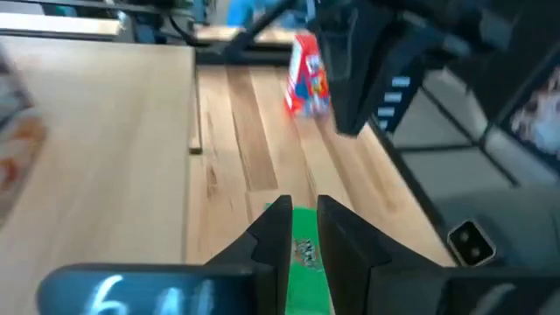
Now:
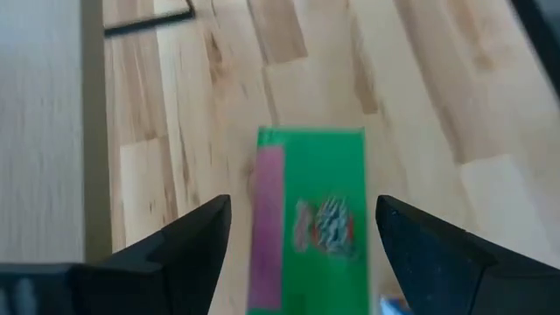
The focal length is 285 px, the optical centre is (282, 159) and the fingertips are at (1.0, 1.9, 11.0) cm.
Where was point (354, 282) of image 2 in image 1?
[321, 283]
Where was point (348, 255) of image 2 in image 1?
[316, 268]
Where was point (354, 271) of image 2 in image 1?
[321, 277]
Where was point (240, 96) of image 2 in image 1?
[228, 210]
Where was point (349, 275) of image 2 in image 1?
[316, 278]
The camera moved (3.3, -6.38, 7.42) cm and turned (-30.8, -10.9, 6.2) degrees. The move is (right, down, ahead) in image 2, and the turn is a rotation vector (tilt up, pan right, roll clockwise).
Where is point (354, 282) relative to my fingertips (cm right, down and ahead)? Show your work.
In image 1: (321, 283)
Lens distortion: small
With the camera's turn undone = (321, 283) rotated by (30.8, 10.9, -6.2) degrees = (379, 117)
Parallax in y = 117 - 282 = -165 px
Pixels from centre = 117 - 159 = -42 px
Depth = (focal length · move down - pixels from centre · move ahead) / parallax = (285 · (-6.38) - (-42) · 7.42) / (-165) = (-1818.3 - (-311.64)) / (-165) = -1506.66 / (-165) = 9.1 cm
Right of the camera = (x - centre x) · depth / focal length = (354 - 282) · 9.1 / 285 = 2.3 cm
Down from the camera = (y - centre y) · depth / focal length = (282 - 159) · 9.1 / 285 = 3.9 cm
Offset = (right, down, depth) - fingertips = (2.3, 3.9, 9.1) - (1.0, 1.9, 11.0) = (1.3, 2.0, -1.9) cm
Between the fingers? maybe
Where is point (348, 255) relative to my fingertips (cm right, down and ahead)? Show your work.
In image 1: (316, 268)
Lens distortion: small
With the camera's turn undone = (316, 268) rotated by (30.8, 10.9, -6.2) degrees = (374, 103)
Parallax in y = 103 - 255 = -152 px
Pixels from centre = 103 - 159 = -56 px
Depth = (focal length · move down - pixels from centre · move ahead) / parallax = (285 · (-6.38) - (-56) · 7.42) / (-152) = (-1818.3 - (-415.52)) / (-152) = -1402.78 / (-152) = 9.2 cm
Right of the camera = (x - centre x) · depth / focal length = (348 - 282) · 9.2 / 285 = 2.1 cm
Down from the camera = (y - centre y) · depth / focal length = (255 - 159) · 9.2 / 285 = 3.1 cm
Offset = (right, down, depth) - fingertips = (2.1, 3.1, 9.2) - (1.0, 1.9, 11.0) = (1.1, 1.2, -1.8) cm
Between the fingers? yes
